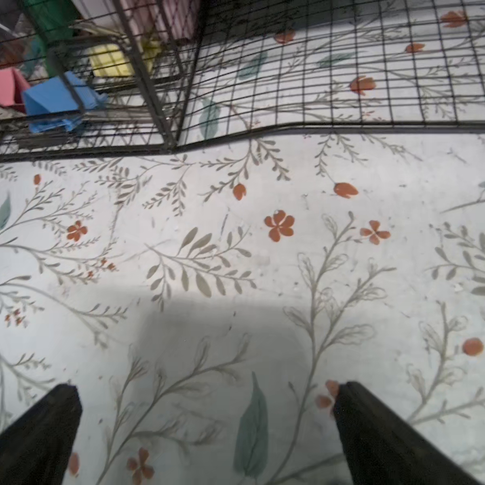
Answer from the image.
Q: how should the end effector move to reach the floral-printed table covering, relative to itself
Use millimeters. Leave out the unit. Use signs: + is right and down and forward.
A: (+6, -6, +56)
